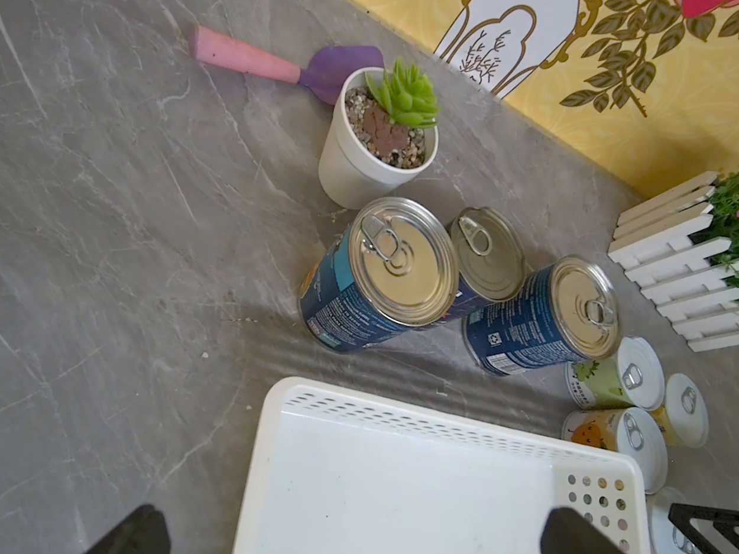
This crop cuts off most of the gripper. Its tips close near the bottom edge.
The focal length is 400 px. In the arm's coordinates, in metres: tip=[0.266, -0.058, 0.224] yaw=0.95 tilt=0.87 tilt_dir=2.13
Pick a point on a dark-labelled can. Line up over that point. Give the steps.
Dark-labelled can: at (378, 289)
Spot straight below the gripper: (222, 470)
Error right in the image ≈ 0.073 m
Error up in the image ≈ 0.105 m
Image right, in the arm's axes = (cos(yaw), sin(yaw)) = (cos(0.95), sin(0.95)) = (0.582, 0.813)
Image up, in the arm's axes = (-sin(yaw), cos(yaw)) = (-0.813, 0.582)
Move = error right · image right + error up · image up = 0.073 · (0.582, 0.813) + 0.105 · (-0.813, 0.582) = (-0.043, 0.120) m
Goal = tip + move = (0.266, -0.058) + (-0.043, 0.120) = (0.223, 0.062) m
Distance to move = √((-0.043)² + 0.120²) = 0.127 m
Lined up before the move (within 0.02 m)? 0.127 ≥ 0.02, so no
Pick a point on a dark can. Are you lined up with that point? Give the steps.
Dark can: at (485, 242)
Spot straight below the gripper: (222, 470)
Error right in the image ≈ 0.169 m
Error up in the image ≈ 0.155 m
Image right, in the arm's axes = (cos(yaw), sin(yaw)) = (cos(0.95), sin(0.95)) = (0.582, 0.813)
Image up, in the arm's axes = (-sin(yaw), cos(yaw)) = (-0.813, 0.582)
Move = error right · image right + error up · image up = 0.169 · (0.582, 0.813) + 0.155 · (-0.813, 0.582) = (-0.028, 0.228) m
Goal = tip + move = (0.266, -0.058) + (-0.028, 0.228) = (0.238, 0.170) m
Distance to move = √((-0.028)² + 0.228²) = 0.230 m
Lined up (within 0.02 m)? 0.230 ≥ 0.02, so no
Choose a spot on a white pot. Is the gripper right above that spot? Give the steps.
White pot: at (355, 175)
Spot straight below the gripper: (222, 470)
Error right in the image ≈ 0.080 m
Error up in the image ≈ 0.217 m
Image right, in the arm's axes = (cos(yaw), sin(yaw)) = (cos(0.95), sin(0.95)) = (0.582, 0.813)
Image up, in the arm's axes = (-sin(yaw), cos(yaw)) = (-0.813, 0.582)
Move = error right · image right + error up · image up = 0.080 · (0.582, 0.813) + 0.217 · (-0.813, 0.582) = (-0.130, 0.191) m
Goal = tip + move = (0.266, -0.058) + (-0.130, 0.191) = (0.136, 0.133) m
Distance to move = √((-0.130)² + 0.191²) = 0.231 m
Lined up (within 0.02 m)? 0.231 ≥ 0.02, so no
